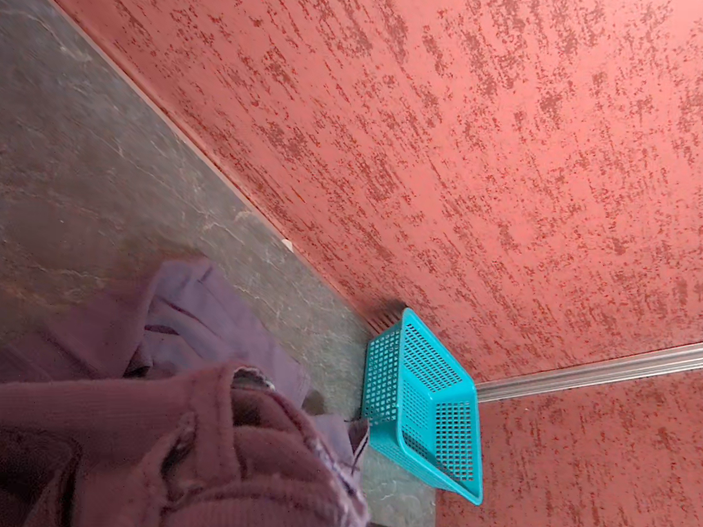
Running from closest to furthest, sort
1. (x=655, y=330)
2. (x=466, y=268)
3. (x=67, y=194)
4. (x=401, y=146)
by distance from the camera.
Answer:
(x=67, y=194), (x=401, y=146), (x=466, y=268), (x=655, y=330)

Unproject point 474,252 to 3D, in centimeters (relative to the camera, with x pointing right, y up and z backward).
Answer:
(20.7, 1.4, -74.8)

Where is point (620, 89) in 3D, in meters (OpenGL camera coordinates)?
(0.307, 0.184, -0.529)

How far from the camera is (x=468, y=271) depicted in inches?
30.94

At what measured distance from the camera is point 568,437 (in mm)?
924

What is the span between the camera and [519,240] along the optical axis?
2.351ft

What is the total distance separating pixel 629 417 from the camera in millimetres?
884

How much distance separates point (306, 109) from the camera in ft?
1.968

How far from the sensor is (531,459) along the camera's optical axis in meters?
0.941

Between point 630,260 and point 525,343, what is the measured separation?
27.7 centimetres

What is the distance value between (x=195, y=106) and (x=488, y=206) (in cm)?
44.8

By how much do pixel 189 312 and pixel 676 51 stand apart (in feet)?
2.015

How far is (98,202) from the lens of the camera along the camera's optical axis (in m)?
0.484

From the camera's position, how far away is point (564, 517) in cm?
84.0

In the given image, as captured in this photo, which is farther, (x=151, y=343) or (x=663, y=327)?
(x=663, y=327)

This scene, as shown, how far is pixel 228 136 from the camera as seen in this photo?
0.645m

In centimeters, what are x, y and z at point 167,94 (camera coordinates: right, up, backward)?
(-25.6, 21.7, -60.9)

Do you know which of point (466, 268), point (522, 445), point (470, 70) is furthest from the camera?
point (522, 445)

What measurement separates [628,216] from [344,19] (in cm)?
47.7

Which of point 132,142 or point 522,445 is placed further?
point 522,445

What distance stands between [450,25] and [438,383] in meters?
0.714

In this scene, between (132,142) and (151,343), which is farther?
(132,142)

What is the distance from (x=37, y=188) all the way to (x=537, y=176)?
60.9 centimetres
